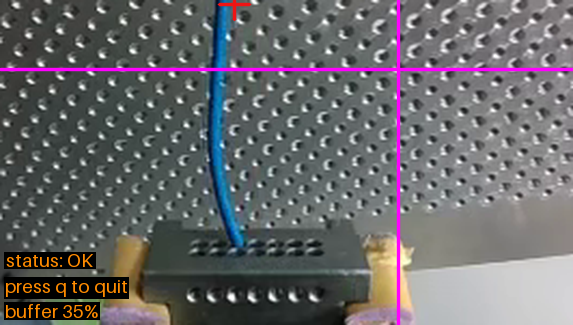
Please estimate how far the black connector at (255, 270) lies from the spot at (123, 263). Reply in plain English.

Approximately 2.6 cm.

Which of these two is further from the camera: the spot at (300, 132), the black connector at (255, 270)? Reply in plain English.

The spot at (300, 132), by depth.

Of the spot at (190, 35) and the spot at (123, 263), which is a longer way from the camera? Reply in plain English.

Probably the spot at (190, 35).

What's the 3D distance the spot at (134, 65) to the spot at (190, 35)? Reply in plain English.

Roughly 4.3 cm in a straight line.

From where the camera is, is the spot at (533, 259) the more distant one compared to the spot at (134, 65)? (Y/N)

Y

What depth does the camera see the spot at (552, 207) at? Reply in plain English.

Roughly 48.6 cm.

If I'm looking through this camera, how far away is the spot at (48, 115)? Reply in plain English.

I'd say 42.7 cm.

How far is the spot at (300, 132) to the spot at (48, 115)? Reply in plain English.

Just about 17.0 cm.

